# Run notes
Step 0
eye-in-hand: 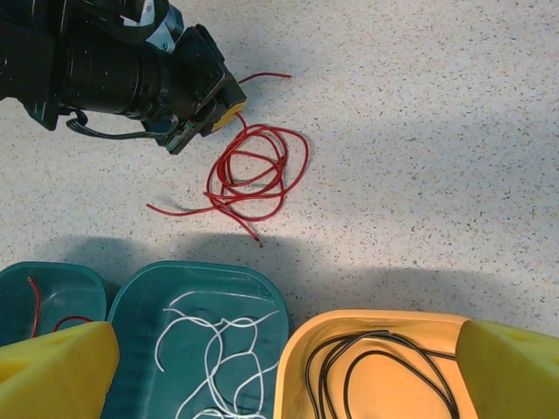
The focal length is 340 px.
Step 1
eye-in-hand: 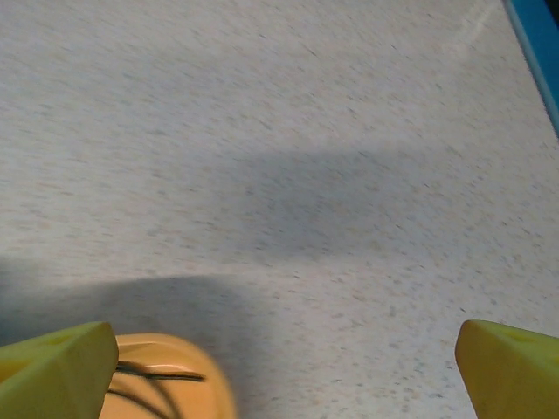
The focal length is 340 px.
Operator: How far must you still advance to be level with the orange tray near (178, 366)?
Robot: 95 mm
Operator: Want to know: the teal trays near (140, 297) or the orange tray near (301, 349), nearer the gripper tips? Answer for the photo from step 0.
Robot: The orange tray
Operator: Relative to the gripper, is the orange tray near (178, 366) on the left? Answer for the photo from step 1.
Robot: Yes
